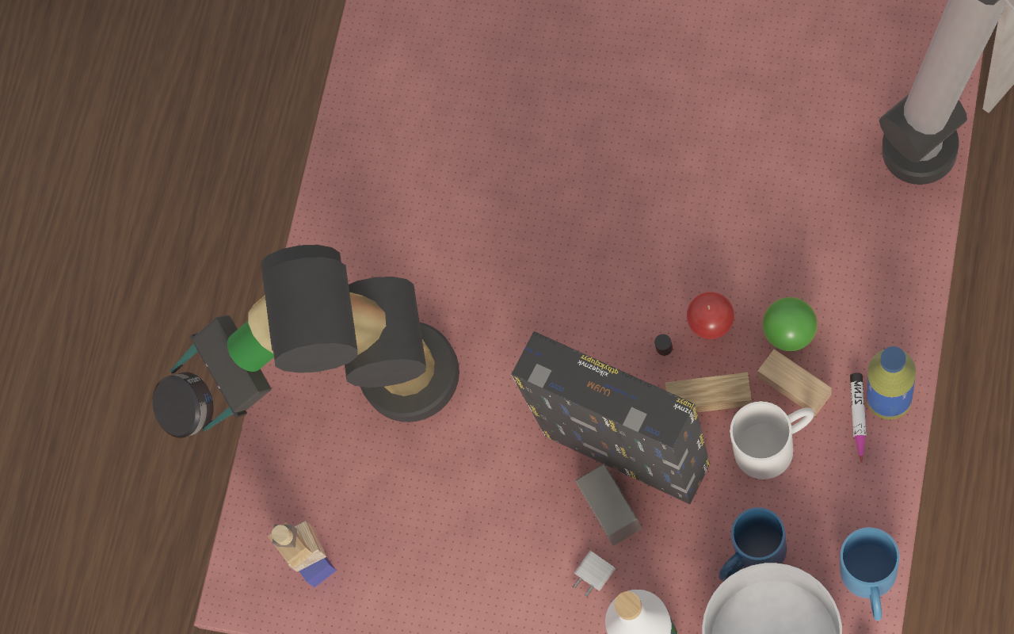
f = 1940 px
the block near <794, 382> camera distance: 2.52 m.
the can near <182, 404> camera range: 2.58 m.
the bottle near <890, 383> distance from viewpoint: 2.39 m.
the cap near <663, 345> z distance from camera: 2.57 m.
